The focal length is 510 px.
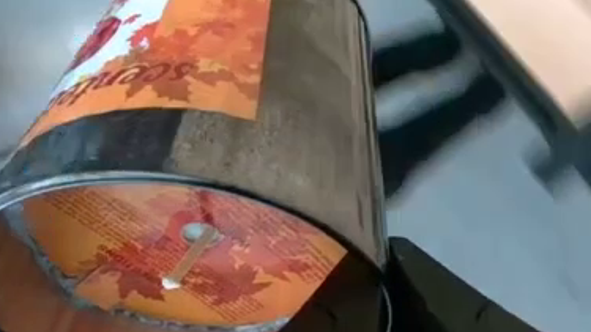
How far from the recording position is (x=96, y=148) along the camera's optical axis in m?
0.083

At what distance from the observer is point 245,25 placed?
0.109 m

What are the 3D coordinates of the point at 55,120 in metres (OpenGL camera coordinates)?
(-0.043, 0.008, -0.094)

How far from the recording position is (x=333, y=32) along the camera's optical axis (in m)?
0.121

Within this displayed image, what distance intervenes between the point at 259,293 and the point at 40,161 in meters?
0.066

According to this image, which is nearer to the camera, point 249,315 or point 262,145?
point 262,145

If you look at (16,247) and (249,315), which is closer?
(16,247)

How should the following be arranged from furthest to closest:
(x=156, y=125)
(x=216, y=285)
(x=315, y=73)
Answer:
(x=216, y=285), (x=315, y=73), (x=156, y=125)

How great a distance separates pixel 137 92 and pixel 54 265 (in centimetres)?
5.4

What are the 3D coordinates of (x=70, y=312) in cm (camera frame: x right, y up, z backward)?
(-5.3, -3.5, -12.3)

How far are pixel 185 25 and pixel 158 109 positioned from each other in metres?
0.026

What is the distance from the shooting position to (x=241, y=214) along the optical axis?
122 mm

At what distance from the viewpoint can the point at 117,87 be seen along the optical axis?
0.311 feet

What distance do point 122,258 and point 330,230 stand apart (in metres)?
0.066

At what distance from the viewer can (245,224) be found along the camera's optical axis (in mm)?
124

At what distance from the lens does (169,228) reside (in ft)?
0.409

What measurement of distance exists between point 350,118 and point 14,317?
0.083 meters

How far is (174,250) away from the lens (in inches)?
5.02

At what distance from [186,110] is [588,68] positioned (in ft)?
0.780

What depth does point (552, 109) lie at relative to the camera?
27.6 centimetres

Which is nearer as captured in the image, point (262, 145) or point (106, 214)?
point (262, 145)

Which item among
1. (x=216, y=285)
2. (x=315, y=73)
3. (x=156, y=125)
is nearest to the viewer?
(x=156, y=125)

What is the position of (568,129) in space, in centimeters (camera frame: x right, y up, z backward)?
(15.1, 2.0, -27.1)
